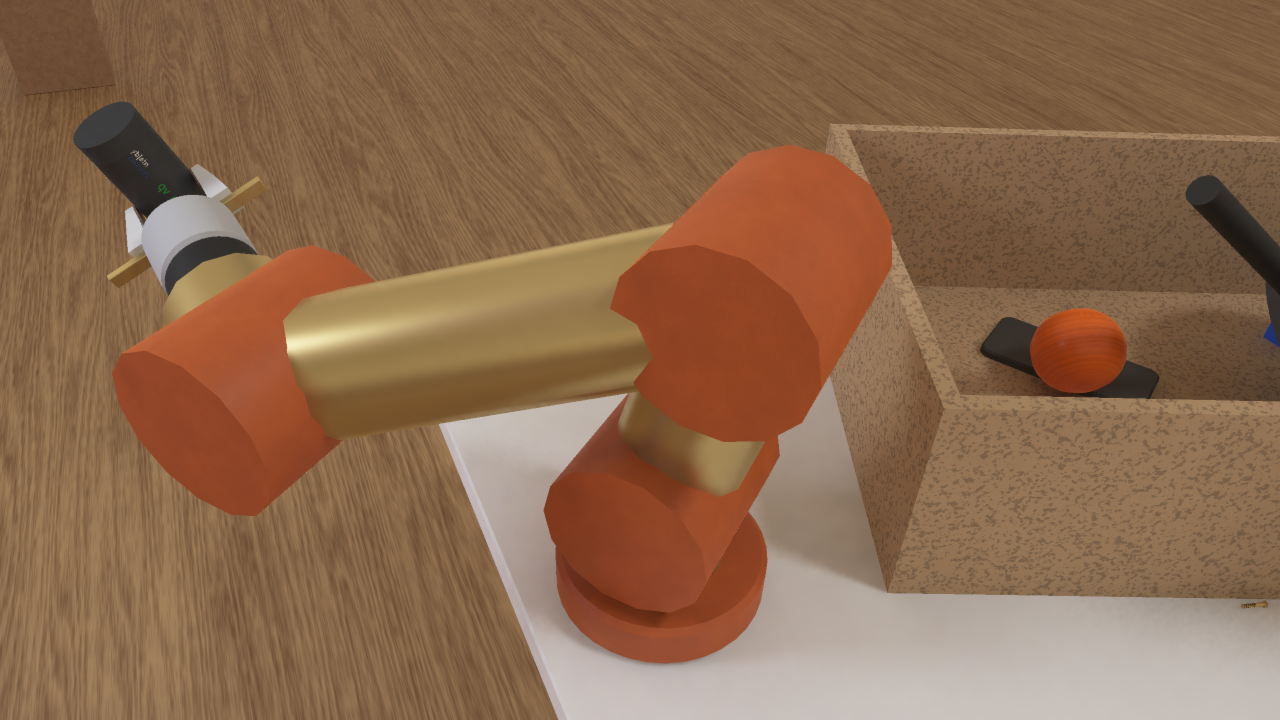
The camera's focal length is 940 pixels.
<question>Compared with the spot at pixel (820, 362), is the bottle at (134, 157) closer to the camera?</question>
<answer>No.</answer>
<question>Which is closer to where the photo was taken from, the spot at pixel (443, 320) or the spot at pixel (964, 119)?</question>
<answer>The spot at pixel (443, 320).</answer>
<question>From the camera's viewpoint, is the spot at pixel (310, 333) closer in than the spot at pixel (542, 486)?</question>
<answer>Yes.</answer>
<question>Which is closer: the spot at pixel (2, 483), the spot at pixel (543, 292)?</question>
<answer>The spot at pixel (543, 292).</answer>
<question>Determine the distance from the spot at pixel (443, 320) to the bottle at (134, 157).</question>
<answer>Roughly 313 mm.</answer>
<question>need distance the spot at pixel (964, 119) to the spot at pixel (820, 362)</question>
<answer>Roughly 2780 mm.</answer>
